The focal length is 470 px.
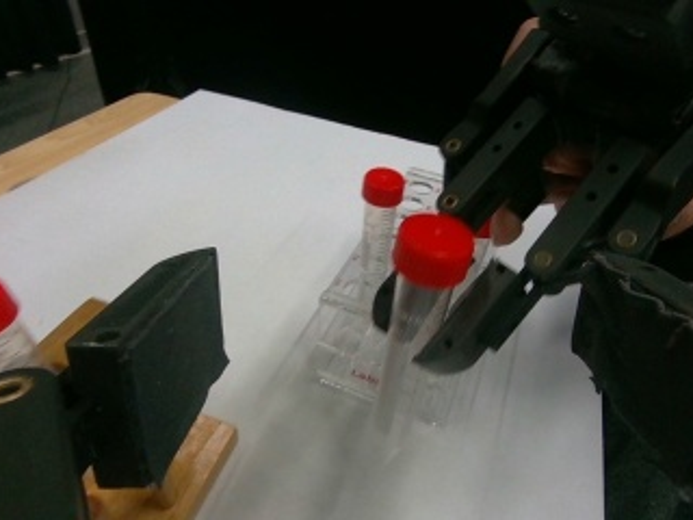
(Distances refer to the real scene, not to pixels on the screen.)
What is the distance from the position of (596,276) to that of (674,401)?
0.02 metres

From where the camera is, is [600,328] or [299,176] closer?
[600,328]

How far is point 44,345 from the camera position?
192 mm

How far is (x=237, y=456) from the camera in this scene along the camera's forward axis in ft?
0.82

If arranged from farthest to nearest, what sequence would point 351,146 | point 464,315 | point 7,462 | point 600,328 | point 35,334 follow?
1. point 351,146
2. point 35,334
3. point 464,315
4. point 600,328
5. point 7,462

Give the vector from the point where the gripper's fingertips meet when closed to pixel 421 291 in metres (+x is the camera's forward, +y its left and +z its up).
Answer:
(0.016, -0.009, -0.001)

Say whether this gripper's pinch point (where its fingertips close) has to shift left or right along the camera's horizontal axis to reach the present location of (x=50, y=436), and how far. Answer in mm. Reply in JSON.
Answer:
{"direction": "left", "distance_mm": 48}

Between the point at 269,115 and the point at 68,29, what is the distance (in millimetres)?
2276

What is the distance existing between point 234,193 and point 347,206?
0.11 meters

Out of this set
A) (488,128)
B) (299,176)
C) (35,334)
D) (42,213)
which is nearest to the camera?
(488,128)

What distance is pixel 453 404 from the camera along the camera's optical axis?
28.4 centimetres

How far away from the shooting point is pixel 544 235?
14.0 centimetres

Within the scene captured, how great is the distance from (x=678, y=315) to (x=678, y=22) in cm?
9.4

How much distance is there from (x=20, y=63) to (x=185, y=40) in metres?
1.30

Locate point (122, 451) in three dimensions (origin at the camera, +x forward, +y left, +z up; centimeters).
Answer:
(7.5, 3.6, -3.0)

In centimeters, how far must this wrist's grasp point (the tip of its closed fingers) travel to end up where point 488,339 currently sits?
4.7

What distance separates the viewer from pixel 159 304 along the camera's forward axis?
3.17 inches

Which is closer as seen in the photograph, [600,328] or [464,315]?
[600,328]

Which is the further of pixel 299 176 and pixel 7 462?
pixel 299 176

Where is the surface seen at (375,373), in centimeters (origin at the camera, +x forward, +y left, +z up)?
(26.7, -1.7, -6.5)

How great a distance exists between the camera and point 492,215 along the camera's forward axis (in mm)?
173

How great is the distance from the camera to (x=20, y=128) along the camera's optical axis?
5.759 ft

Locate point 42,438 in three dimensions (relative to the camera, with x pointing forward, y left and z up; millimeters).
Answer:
(58, 37, -22)

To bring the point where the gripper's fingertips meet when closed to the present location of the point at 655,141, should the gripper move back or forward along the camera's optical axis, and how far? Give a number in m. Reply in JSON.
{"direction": "forward", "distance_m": 0.023}

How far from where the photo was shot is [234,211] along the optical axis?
42.1 centimetres

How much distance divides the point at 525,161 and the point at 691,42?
0.187 ft

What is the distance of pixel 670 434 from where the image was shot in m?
0.07
